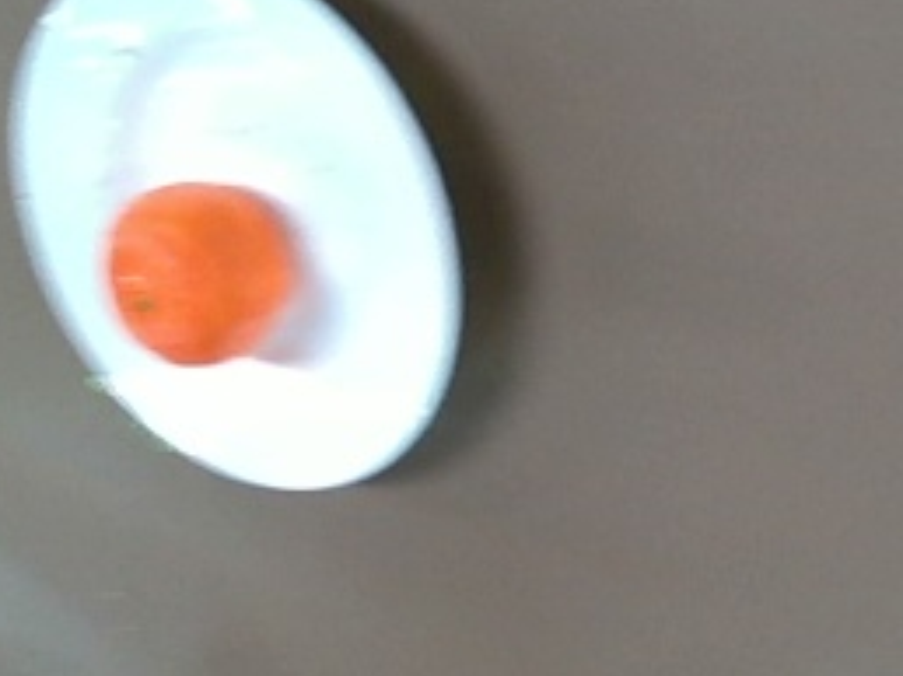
Is the orange at 197,274 neither left of the centre nor in the exact middle of the photo?

no

Panning which way, right or left, would bring the orange at 197,274 through the centre of the view before it exits?

left

